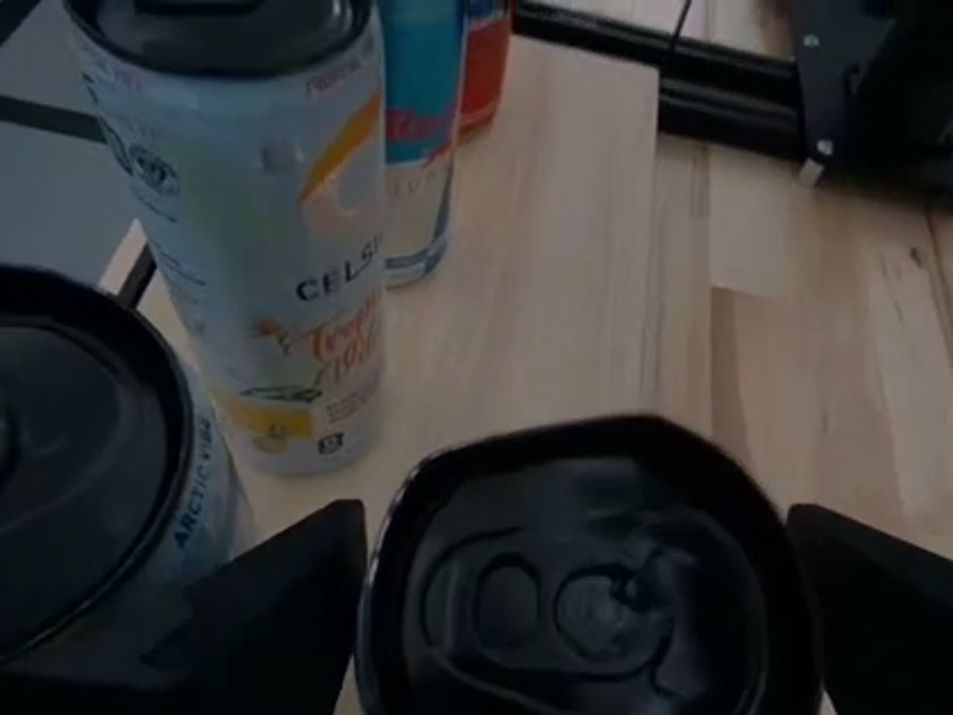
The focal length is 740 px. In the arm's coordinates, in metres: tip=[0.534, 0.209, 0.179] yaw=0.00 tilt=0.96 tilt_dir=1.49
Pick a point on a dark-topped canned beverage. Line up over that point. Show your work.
Dark-topped canned beverage: at (582, 613)
Where the gripper would land: (597, 544)
Error right in the image ≈ -0.004 m
Error up in the image ≈ -0.014 m
Image right, in the arm's axes = (cos(yaw), sin(yaw)) = (cos(0.00), sin(0.00)) = (1.000, 0.000)
Image up, in the arm's axes = (-sin(yaw), cos(yaw)) = (0.000, 1.000)
Move = error right × image right + error up × image up = -0.004 × (1.000, 0.000) + (-0.014) × (0.000, 1.000) = (-0.004, -0.014) m
Target = tip + move = (0.534, 0.209) + (-0.004, -0.014) = (0.530, 0.195) m
Length of the move = √((-0.004)² + (-0.014)²) = 0.015 m
Lined up to begin with (within 0.02 m)? 0.015 < 0.02, so yes
